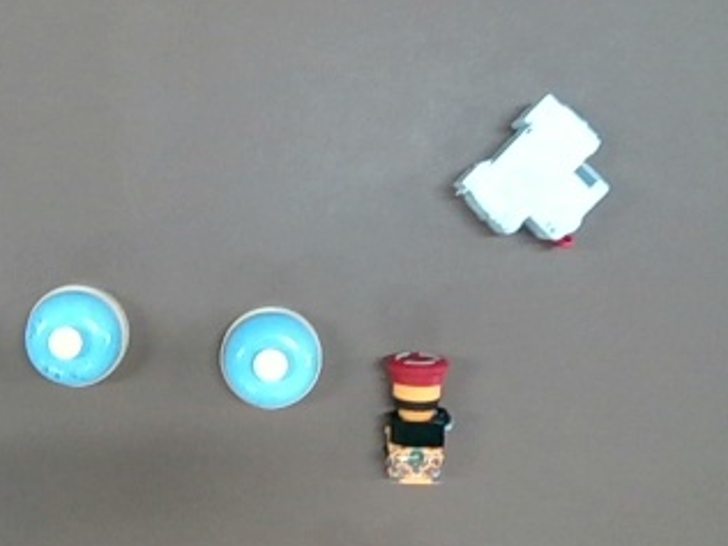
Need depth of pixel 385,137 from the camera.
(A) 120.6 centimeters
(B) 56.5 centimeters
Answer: B
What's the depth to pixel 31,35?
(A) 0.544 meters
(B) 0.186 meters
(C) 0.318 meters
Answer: A
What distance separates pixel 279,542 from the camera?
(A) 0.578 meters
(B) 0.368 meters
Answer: A
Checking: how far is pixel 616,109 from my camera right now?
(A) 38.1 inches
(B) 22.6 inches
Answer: B
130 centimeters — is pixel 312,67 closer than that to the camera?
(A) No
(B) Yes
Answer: B
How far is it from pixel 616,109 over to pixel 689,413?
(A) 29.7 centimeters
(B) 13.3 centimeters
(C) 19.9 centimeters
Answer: C
